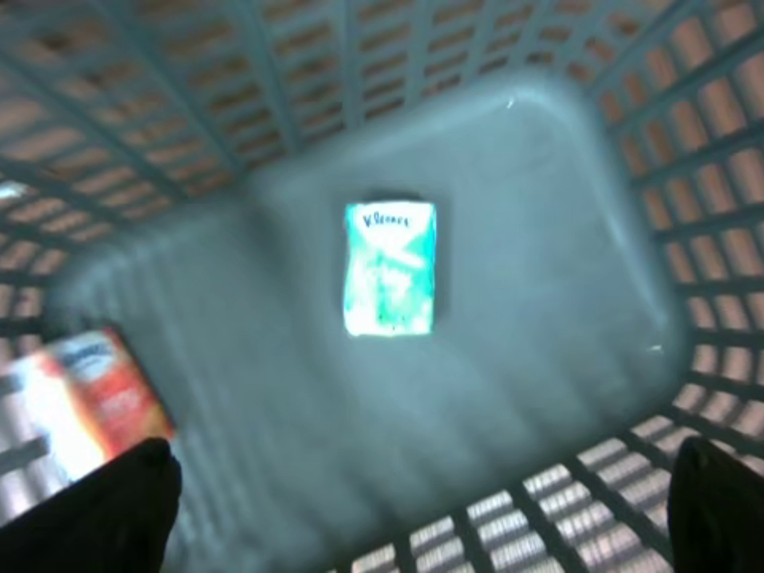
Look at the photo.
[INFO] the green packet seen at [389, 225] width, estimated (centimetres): 5
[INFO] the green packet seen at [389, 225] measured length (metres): 0.07
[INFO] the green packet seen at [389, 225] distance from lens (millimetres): 290
